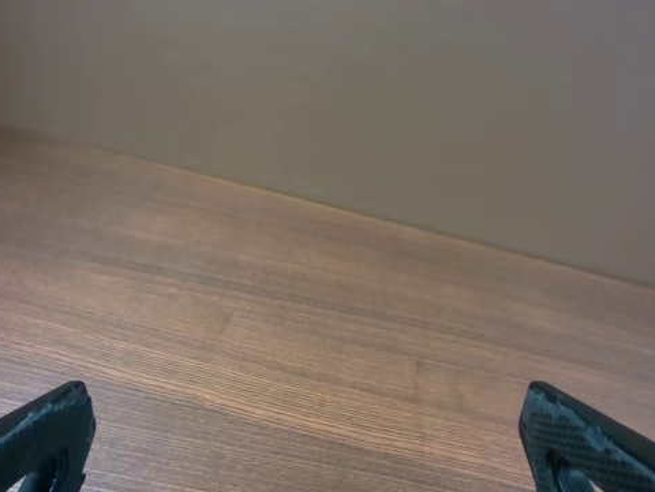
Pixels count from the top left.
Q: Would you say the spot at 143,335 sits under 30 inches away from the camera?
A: yes
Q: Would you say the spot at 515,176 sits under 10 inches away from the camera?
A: no
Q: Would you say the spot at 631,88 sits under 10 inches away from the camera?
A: no
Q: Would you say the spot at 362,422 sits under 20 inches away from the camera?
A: yes
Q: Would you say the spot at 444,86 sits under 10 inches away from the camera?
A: no
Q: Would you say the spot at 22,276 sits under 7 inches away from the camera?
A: no
